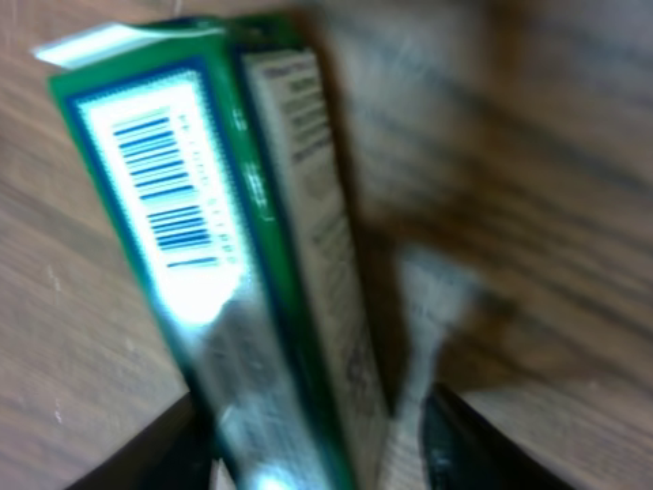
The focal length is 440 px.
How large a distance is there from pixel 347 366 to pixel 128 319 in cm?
7.1

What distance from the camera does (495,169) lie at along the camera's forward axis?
7.6 centimetres

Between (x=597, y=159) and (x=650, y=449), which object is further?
(x=650, y=449)

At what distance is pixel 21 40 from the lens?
9.1cm

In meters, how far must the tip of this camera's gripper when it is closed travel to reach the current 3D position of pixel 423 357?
0.025

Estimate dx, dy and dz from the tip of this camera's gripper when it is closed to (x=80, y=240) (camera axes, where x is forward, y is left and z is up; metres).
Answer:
(0.018, 0.062, 0.036)

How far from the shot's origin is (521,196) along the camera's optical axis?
7.6 centimetres

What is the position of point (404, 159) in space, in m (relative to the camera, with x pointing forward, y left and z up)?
(0.079, -0.014, 0.015)

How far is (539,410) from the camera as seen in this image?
95 mm

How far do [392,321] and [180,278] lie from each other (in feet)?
0.156

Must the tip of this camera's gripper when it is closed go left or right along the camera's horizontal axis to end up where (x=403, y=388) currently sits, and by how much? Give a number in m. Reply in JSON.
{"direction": "right", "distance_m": 0.020}

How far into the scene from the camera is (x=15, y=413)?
16.4 cm

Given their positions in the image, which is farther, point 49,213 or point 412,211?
point 49,213

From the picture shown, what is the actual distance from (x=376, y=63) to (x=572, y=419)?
3.25 inches

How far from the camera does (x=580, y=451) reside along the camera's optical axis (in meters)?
0.097

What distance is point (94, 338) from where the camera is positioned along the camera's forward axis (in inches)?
5.09

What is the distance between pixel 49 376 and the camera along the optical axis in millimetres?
146

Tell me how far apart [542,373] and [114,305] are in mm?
107

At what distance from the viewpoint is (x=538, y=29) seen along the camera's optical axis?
0.065 meters

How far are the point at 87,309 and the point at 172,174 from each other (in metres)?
0.084

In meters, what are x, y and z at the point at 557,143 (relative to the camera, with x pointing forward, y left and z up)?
(0.071, -0.037, 0.016)

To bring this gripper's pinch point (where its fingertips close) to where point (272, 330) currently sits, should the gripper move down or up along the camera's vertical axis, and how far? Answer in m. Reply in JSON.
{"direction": "up", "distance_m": 0.021}

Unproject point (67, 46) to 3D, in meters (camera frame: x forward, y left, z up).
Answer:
(0.087, 0.052, 0.040)

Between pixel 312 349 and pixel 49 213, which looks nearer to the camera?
pixel 312 349

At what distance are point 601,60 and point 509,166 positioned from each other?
0.020 meters
